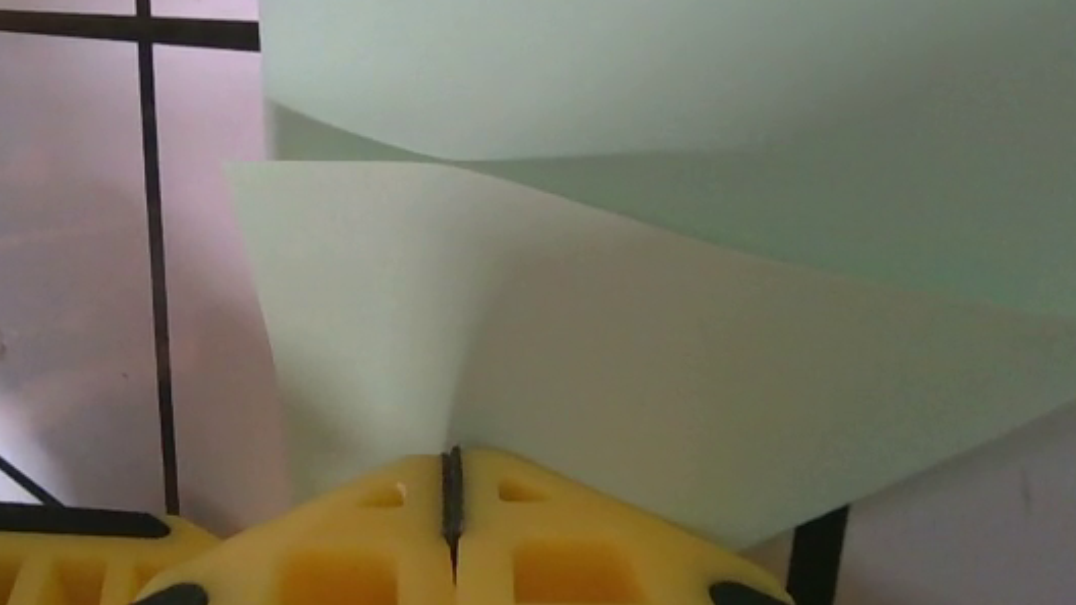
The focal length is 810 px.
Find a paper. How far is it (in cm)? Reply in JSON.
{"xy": [730, 392], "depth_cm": 7.2}
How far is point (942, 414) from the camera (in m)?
0.063
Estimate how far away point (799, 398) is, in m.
0.069
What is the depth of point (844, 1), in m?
0.063
